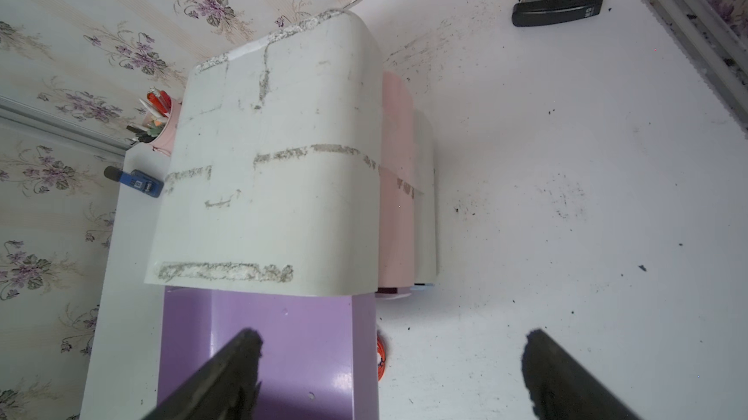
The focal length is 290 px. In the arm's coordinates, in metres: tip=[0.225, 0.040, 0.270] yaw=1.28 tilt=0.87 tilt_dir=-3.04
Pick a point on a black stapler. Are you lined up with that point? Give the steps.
Black stapler: pixel (556, 1)
Going straight down, the gripper lands at: (485, 303)
Offset right in the image ≈ 0.121 m
Offset up in the image ≈ 0.335 m
Image right, in the arm's axes = (cos(yaw), sin(yaw)) = (cos(1.28), sin(1.28)) = (0.287, 0.958)
Image up, in the arm's axes = (-sin(yaw), cos(yaw)) = (-0.958, 0.287)
Move = offset right × image right + offset up × image up = 0.121 × (0.287, 0.958) + 0.335 × (-0.958, 0.287) = (-0.286, 0.212) m
Goal = tip + move = (0.225, 0.040) + (-0.286, 0.212) = (-0.061, 0.252) m
Length of the move = √((-0.286)² + 0.212²) = 0.356 m
Lined up (within 0.02 m)? 0.356 ≥ 0.02, so no
